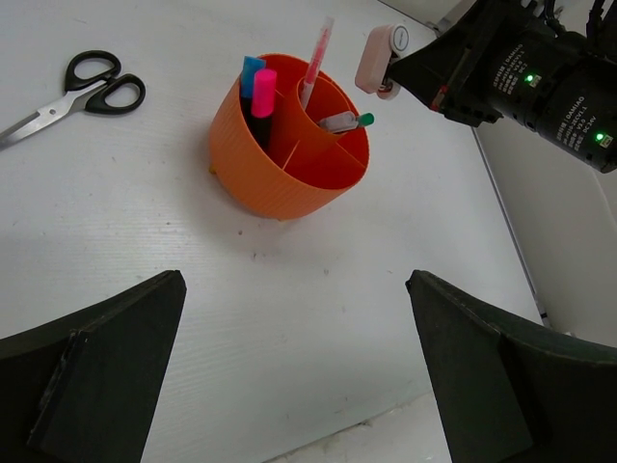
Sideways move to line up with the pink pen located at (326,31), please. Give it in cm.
Close to 1.9 cm right.
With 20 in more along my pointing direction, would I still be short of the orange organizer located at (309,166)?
Nope.
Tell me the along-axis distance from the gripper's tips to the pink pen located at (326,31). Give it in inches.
Something like 9.7 in.
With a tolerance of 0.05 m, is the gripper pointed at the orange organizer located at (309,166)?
Nope.
